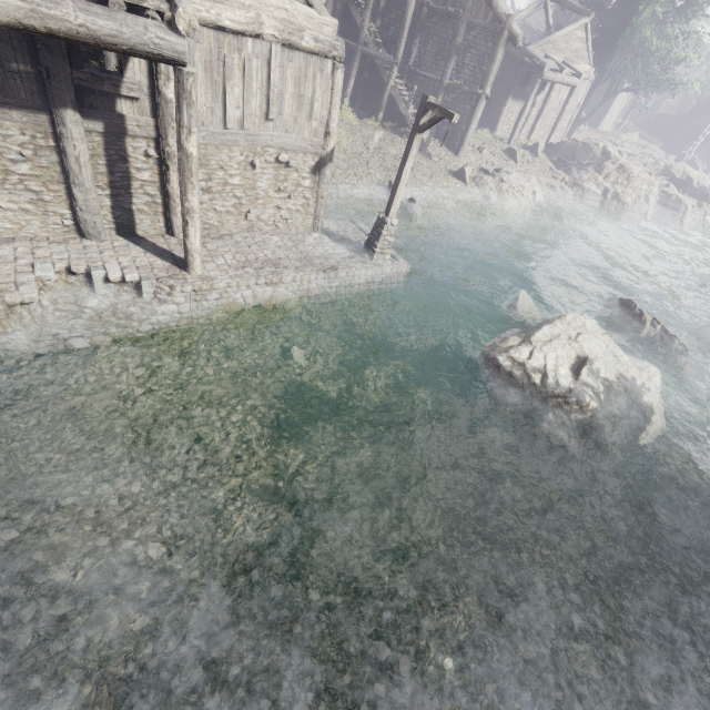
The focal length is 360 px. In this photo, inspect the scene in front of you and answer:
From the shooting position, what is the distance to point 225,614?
5613mm

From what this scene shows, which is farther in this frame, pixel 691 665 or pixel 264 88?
pixel 264 88

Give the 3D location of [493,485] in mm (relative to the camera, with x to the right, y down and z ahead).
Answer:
(3292, 3107, 8461)

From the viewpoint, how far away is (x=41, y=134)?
7867 mm

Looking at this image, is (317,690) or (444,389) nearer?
(317,690)

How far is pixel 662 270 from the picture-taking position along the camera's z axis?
910 inches

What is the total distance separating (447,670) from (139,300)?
10152mm

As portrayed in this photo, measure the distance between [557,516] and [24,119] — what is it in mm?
14643

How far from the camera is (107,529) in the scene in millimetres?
6094

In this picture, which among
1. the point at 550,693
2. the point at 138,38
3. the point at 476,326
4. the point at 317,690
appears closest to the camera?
the point at 317,690

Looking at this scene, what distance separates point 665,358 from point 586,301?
435cm

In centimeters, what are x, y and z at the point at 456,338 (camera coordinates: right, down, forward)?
(356, -56, 1244)

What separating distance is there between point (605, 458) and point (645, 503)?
1275 mm

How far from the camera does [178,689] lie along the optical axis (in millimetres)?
4902

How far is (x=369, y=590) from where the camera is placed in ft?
20.6

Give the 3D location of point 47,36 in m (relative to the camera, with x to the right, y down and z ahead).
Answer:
(-4.97, -5.15, 5.73)

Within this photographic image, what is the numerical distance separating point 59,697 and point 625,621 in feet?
30.5

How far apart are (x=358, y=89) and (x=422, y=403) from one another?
75.8 ft

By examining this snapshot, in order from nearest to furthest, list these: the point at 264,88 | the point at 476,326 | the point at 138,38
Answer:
the point at 138,38 → the point at 264,88 → the point at 476,326

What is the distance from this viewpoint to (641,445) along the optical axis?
10719 mm

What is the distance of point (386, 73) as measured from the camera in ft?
67.7

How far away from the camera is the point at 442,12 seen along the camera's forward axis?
20.0 m

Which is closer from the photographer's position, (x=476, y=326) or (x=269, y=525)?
(x=269, y=525)
